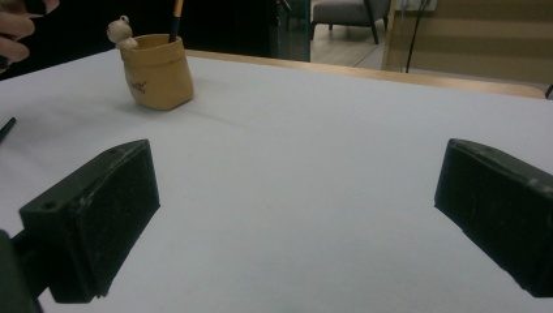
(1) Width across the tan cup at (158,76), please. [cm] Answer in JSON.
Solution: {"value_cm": 7.4}
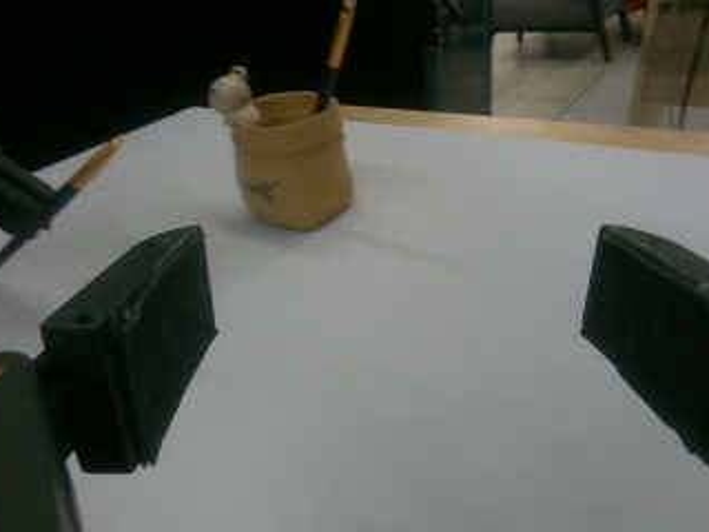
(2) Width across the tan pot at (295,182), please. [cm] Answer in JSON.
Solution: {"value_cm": 7.3}
